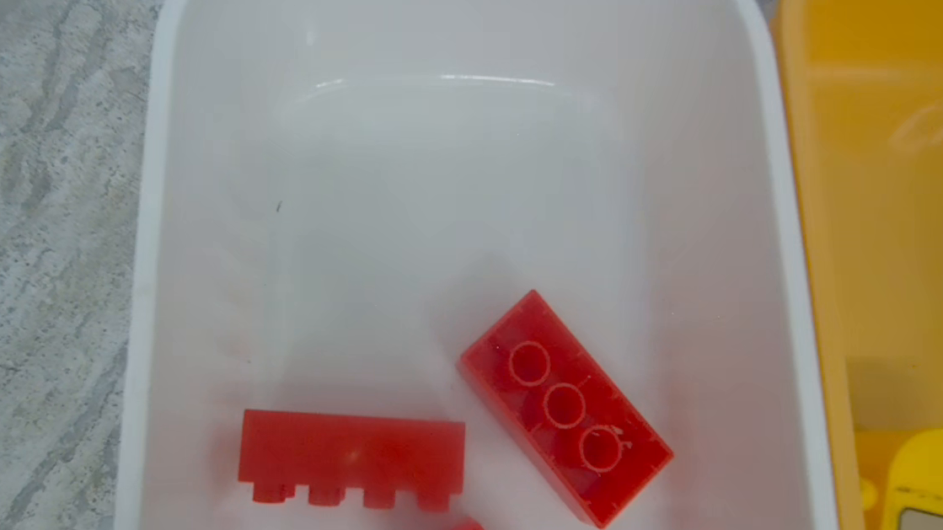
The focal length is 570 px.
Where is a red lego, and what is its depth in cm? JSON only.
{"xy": [533, 372], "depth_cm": 17.7}
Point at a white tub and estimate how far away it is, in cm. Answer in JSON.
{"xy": [465, 105], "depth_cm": 21.1}
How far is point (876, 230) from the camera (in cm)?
21.2
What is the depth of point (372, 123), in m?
0.210
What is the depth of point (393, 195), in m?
0.207
